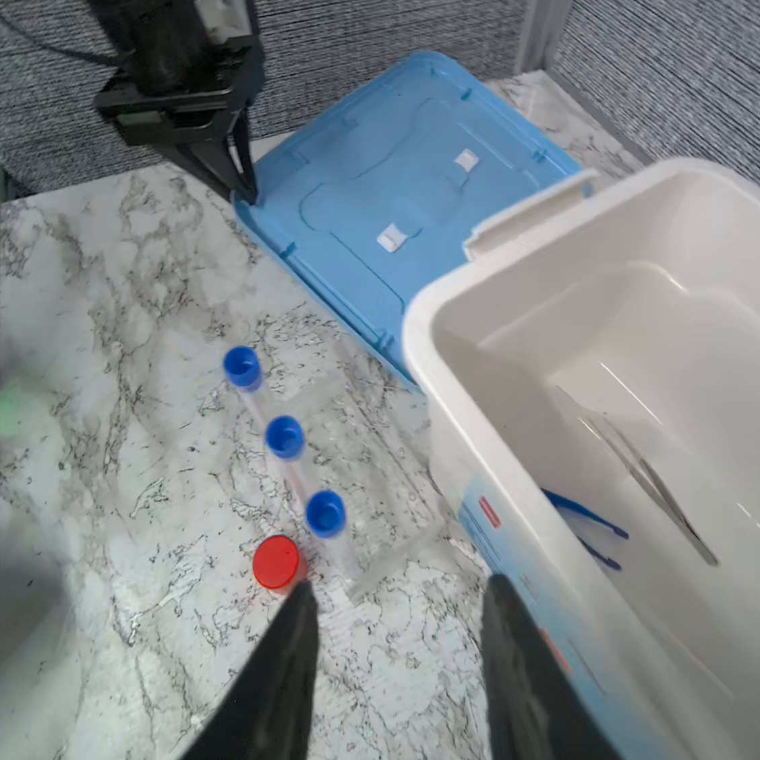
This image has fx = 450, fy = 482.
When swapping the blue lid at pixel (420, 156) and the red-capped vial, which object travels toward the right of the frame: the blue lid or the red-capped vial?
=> The red-capped vial
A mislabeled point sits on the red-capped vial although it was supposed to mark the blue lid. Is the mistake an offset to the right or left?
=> Left
